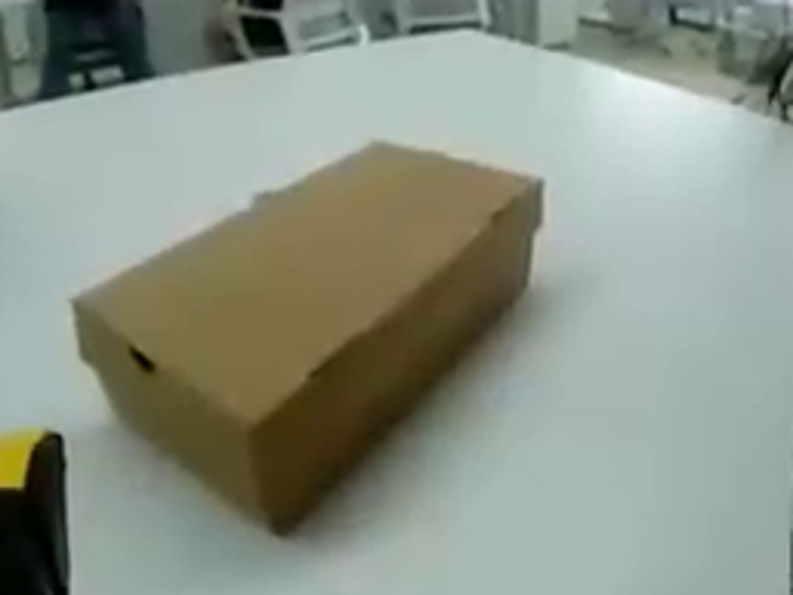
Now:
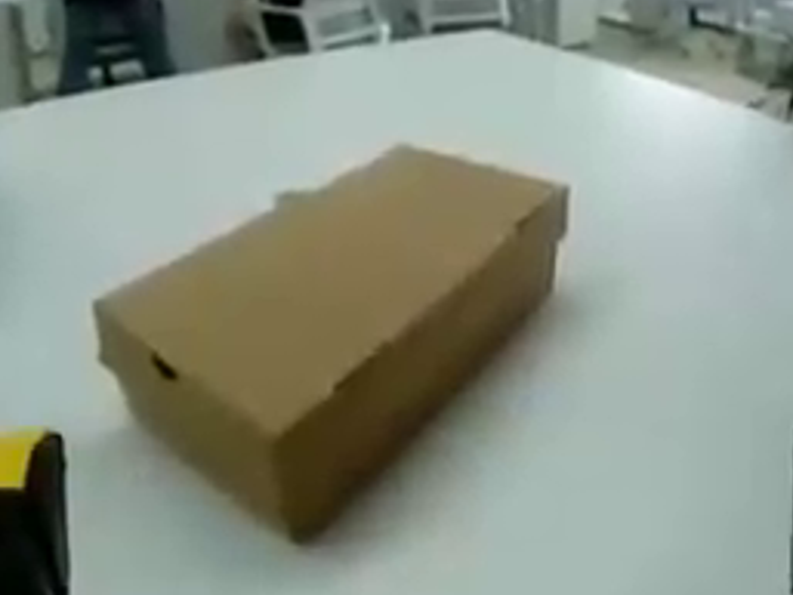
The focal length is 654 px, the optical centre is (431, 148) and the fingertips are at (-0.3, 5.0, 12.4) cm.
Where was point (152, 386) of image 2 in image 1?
[132, 380]
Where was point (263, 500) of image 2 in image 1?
[245, 493]
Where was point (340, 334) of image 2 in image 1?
[316, 325]
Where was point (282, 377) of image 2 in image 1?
[258, 369]
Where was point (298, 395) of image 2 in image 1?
[274, 384]
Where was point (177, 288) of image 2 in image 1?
[153, 284]
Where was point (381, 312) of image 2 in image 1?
[355, 304]
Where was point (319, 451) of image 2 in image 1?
[296, 443]
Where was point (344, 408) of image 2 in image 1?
[319, 397]
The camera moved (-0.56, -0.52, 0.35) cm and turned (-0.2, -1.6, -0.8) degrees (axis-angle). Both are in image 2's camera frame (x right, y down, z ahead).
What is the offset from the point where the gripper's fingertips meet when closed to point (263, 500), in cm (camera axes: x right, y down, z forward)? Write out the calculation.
In image 1: (245, 493)
Lens distortion: too large to triangulate
Estimated depth ~ 28.3 cm
Right of the camera ~ -8.3 cm
Down from the camera ~ 17.5 cm
Offset = (right, down, depth) - fingertips = (-8.3, 17.5, 28.3) - (-0.3, 5.0, 12.4) = (-8.0, 12.5, 15.9) cm
Would the fingertips close on that exact spot? no
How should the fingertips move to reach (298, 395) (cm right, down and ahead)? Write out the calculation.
In image 1: (274, 384)
Lens distortion: too large to triangulate
Estimated depth ~ 27.2 cm
Right of the camera ~ -5.9 cm
Down from the camera ~ 11.0 cm
Offset = (right, down, depth) - fingertips = (-5.9, 11.0, 27.2) - (-0.3, 5.0, 12.4) = (-5.6, 6.0, 14.8) cm
Would the fingertips close on that exact spot? no
